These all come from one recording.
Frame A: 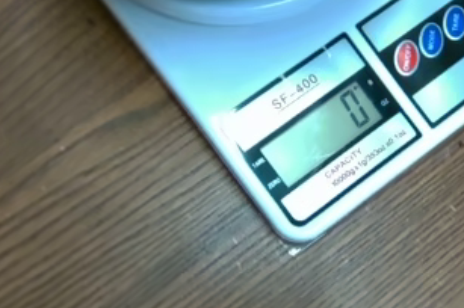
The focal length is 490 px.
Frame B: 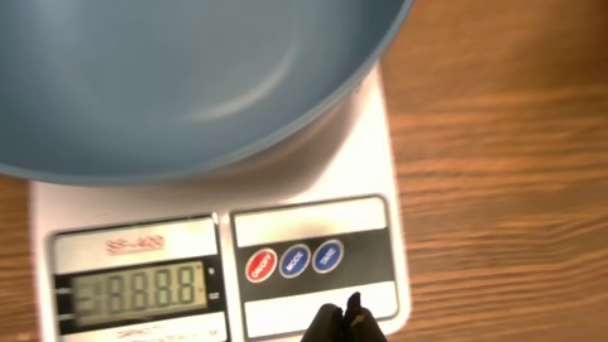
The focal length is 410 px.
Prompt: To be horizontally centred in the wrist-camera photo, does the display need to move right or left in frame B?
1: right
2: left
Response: 1

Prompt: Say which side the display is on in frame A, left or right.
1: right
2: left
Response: 1

